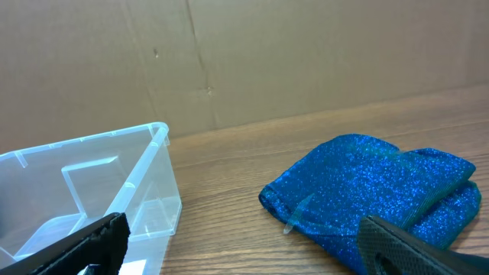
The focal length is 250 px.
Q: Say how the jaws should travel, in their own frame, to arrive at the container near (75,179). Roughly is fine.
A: Left: 27 centimetres, then down: 15 centimetres, then forward: 25 centimetres.
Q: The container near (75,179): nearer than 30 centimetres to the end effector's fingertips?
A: No.
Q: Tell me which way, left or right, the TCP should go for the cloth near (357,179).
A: Right.
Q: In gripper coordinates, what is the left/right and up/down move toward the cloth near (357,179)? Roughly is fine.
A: Right: 14 centimetres, then down: 10 centimetres.
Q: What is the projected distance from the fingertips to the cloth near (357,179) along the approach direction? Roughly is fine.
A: 18 centimetres.
